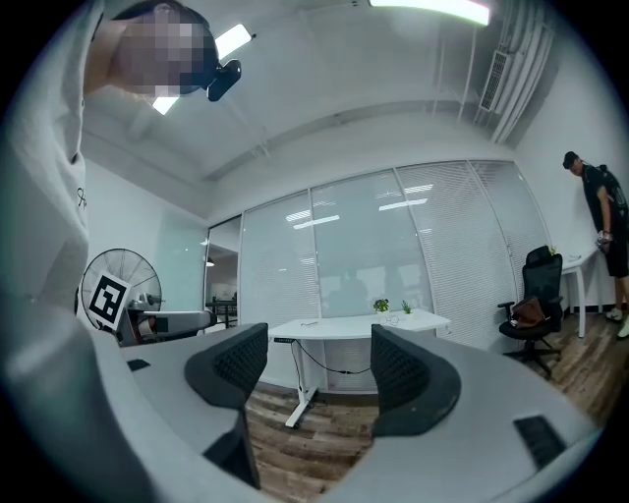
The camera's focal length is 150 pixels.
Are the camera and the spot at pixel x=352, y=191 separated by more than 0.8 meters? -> Yes
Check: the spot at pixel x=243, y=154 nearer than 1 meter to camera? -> No
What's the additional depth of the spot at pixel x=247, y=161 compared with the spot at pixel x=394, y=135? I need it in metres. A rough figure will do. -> Approximately 0.8 meters
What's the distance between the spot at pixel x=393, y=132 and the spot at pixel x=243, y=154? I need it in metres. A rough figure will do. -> Approximately 2.5 meters
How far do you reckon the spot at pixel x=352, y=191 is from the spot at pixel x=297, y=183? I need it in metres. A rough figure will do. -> Approximately 0.8 meters
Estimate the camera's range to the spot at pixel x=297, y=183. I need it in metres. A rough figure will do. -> Approximately 1.9 meters
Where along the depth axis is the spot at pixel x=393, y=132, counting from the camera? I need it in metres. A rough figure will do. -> Approximately 1.6 meters
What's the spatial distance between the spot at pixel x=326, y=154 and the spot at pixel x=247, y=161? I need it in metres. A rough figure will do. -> Approximately 1.6 meters
